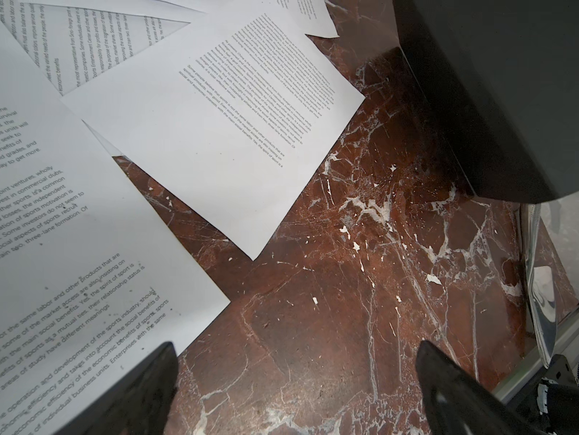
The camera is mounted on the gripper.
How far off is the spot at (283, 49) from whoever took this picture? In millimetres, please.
Depth: 332 mm.
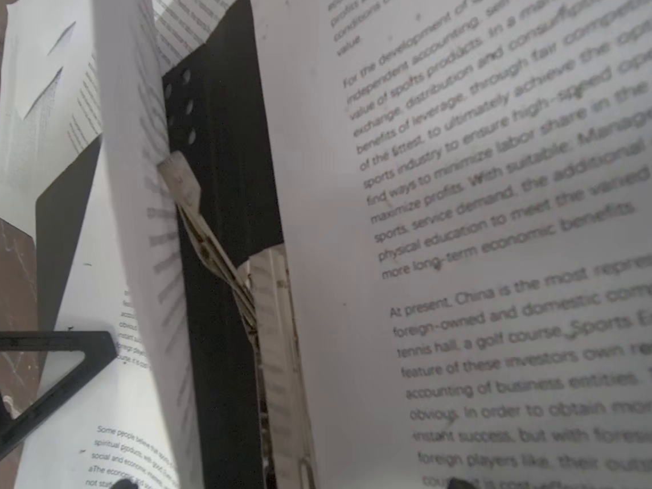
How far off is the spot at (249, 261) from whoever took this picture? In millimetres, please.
Depth: 153 mm.
